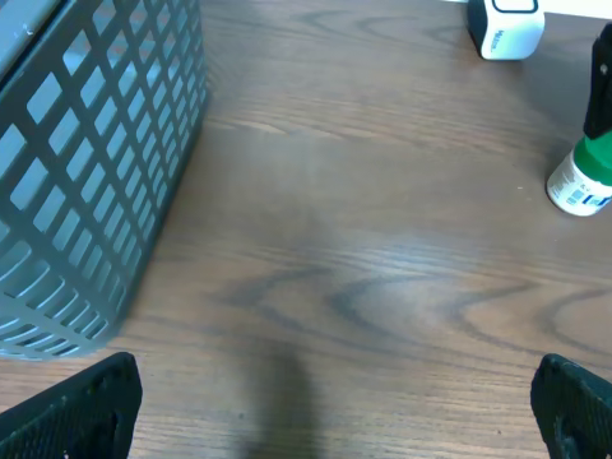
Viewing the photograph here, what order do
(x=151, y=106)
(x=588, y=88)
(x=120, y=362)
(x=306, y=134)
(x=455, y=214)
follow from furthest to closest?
(x=588, y=88)
(x=306, y=134)
(x=455, y=214)
(x=151, y=106)
(x=120, y=362)

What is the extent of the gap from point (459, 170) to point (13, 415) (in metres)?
0.497

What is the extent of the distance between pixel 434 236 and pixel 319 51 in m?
0.328

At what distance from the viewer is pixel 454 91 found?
568 millimetres

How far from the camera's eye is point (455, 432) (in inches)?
13.71

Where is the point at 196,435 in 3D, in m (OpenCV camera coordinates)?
(-0.088, 0.169, 0.343)

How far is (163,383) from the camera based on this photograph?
1.193 feet

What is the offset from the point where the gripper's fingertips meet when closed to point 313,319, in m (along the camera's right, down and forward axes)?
(0.002, 0.052, 0.301)

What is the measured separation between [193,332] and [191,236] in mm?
101

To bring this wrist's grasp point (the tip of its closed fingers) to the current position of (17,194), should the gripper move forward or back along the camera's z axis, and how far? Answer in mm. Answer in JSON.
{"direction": "forward", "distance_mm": 110}

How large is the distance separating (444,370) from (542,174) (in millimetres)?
289

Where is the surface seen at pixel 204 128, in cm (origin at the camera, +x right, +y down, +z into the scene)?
(-12.2, -12.3, 51.3)

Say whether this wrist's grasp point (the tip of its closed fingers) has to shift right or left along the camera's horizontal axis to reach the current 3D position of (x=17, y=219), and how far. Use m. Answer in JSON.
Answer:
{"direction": "left", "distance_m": 0.142}

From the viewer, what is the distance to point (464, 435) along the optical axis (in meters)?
0.347

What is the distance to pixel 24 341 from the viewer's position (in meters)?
0.280

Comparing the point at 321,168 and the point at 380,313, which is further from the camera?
the point at 321,168

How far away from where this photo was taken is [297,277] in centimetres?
41.7

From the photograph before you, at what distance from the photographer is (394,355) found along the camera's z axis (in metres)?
0.381

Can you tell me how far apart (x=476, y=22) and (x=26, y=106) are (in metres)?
0.620

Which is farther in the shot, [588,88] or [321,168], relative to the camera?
[588,88]

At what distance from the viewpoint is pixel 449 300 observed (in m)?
0.411

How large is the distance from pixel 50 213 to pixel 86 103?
6.6 cm

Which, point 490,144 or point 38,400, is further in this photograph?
point 490,144

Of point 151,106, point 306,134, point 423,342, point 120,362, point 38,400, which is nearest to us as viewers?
point 38,400

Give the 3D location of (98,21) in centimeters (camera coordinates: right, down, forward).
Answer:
(-11.6, -11.7, 23.9)

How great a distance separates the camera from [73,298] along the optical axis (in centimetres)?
28.0

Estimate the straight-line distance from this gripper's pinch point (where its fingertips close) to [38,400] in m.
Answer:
0.056
